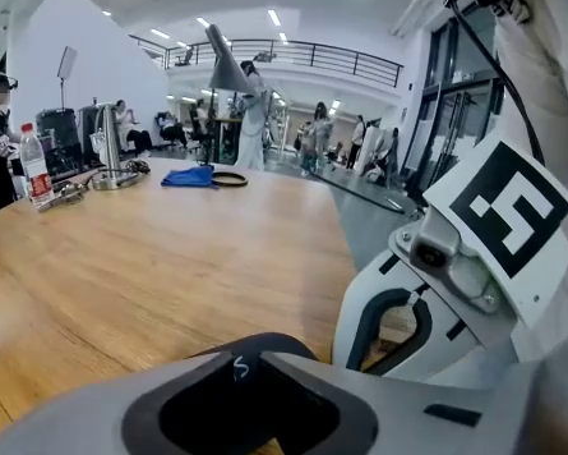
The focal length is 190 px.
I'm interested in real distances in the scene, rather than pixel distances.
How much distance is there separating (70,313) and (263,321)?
21.7 centimetres

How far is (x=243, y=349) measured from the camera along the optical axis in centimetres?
10.3

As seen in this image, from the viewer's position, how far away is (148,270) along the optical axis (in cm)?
20.4

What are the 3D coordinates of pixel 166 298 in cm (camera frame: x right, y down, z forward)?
(-12.8, 7.7, 17.7)

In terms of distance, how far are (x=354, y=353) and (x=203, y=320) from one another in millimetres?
142

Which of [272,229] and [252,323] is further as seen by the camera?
[272,229]

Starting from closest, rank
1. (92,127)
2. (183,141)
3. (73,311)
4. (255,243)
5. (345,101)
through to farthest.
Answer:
(73,311) < (255,243) < (92,127) < (183,141) < (345,101)

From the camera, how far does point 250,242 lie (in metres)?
0.32

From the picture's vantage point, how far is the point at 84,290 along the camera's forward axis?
0.471 ft

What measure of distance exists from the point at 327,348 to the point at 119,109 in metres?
4.46

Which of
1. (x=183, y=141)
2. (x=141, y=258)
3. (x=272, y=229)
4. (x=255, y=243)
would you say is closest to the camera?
(x=141, y=258)

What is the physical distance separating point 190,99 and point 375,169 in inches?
191.62

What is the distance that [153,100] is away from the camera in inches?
134.43

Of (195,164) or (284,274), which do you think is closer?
(284,274)

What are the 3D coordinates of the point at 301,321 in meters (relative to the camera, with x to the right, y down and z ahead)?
(0.023, 0.104, 0.202)

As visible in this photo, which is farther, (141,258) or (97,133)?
(97,133)

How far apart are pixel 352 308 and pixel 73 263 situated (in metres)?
0.35

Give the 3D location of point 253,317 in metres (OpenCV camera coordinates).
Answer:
(-0.030, 0.096, 0.189)

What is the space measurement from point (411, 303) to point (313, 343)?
0.11m

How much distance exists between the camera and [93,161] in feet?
7.11

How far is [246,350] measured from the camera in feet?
0.34

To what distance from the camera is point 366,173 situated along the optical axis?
484.4 centimetres

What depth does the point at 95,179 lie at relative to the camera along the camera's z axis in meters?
0.41
